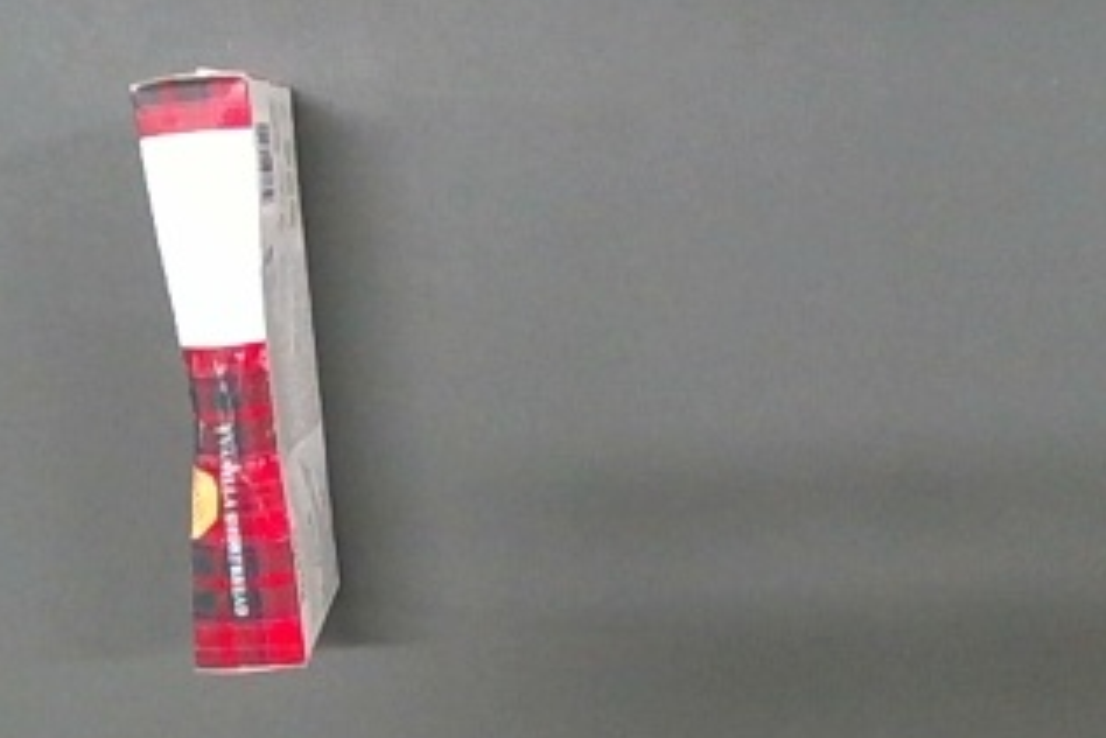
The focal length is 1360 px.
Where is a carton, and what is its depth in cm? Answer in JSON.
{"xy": [239, 375], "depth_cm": 47.9}
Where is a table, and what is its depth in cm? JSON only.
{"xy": [953, 43], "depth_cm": 50.8}
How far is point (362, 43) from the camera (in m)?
0.508
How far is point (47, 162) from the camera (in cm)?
51.6
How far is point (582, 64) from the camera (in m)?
0.510
